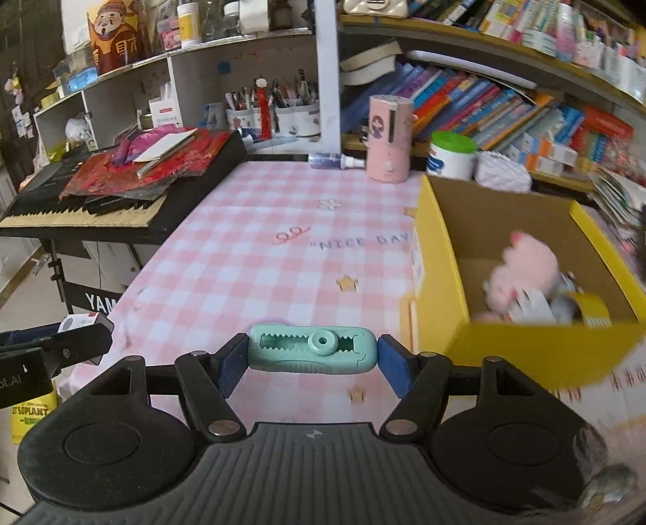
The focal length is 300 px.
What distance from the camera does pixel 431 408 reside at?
0.06 meters

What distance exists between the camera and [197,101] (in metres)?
0.74

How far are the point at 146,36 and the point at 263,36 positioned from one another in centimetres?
41.0

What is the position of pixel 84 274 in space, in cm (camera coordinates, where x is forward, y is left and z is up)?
(154.7, 146.6, -3.6)

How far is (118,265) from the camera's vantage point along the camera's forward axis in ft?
3.82

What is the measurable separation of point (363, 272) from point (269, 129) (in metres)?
0.43

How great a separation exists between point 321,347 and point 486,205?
0.32 meters

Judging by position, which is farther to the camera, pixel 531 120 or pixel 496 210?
pixel 531 120

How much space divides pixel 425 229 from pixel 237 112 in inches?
27.63

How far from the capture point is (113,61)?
1.828ft

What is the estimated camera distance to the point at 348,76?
0.55 metres

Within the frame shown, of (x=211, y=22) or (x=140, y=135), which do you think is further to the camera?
(x=140, y=135)

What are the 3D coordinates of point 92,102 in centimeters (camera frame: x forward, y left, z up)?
(70.5, 74.4, 56.2)

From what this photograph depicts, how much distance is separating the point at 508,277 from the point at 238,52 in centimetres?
94.6

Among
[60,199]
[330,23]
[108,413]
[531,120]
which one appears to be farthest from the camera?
[60,199]

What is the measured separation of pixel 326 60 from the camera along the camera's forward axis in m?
0.50

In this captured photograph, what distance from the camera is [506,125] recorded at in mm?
552

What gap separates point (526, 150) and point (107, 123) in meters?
1.29

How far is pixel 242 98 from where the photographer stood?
0.77m

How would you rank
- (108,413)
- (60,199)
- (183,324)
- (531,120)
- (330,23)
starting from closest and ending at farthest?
(108,413), (183,324), (330,23), (531,120), (60,199)

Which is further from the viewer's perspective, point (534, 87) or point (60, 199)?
point (60, 199)

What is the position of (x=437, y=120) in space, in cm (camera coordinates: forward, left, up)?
(59.9, -29.3, 34.3)

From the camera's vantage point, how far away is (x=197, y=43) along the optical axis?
56.6 cm
